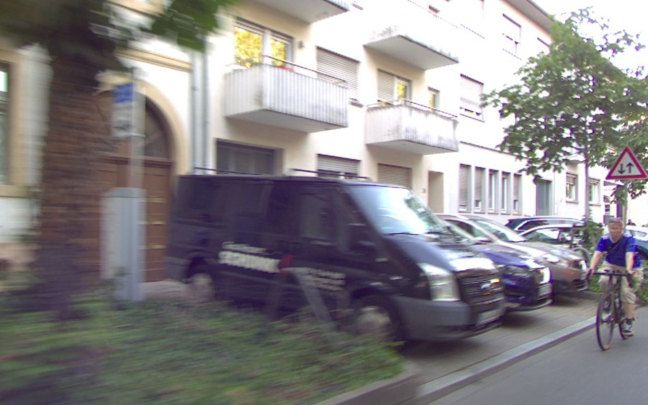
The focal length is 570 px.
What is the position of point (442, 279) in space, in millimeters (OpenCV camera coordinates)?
(1240, 794, 6439)

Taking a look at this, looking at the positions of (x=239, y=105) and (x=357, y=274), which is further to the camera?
(x=239, y=105)

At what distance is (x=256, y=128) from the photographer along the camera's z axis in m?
13.4

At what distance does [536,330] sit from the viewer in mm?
8396

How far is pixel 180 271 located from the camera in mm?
8600

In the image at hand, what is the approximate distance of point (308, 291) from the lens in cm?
636

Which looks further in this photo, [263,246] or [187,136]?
[187,136]

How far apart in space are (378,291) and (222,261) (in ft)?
8.08

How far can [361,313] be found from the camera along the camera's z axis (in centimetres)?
664

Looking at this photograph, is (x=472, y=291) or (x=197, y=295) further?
(x=197, y=295)

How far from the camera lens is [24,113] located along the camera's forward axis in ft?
29.0

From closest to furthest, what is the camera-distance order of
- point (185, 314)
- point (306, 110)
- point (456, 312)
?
point (456, 312) < point (185, 314) < point (306, 110)

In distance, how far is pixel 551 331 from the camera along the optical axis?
28.1ft

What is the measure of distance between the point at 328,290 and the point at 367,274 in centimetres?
57

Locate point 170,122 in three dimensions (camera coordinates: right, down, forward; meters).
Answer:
(-3.11, -1.56, 11.38)

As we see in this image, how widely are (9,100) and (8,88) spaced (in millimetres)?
241

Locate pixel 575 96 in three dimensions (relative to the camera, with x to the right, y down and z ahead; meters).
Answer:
(5.05, -2.07, 12.91)

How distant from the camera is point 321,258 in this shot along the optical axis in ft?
23.1

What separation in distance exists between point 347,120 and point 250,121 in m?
2.42

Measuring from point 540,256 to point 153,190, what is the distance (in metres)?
6.99

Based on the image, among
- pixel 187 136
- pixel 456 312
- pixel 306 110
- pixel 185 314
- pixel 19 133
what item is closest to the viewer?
pixel 456 312

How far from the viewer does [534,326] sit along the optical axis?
8.68 m

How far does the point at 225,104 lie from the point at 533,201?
19539 mm
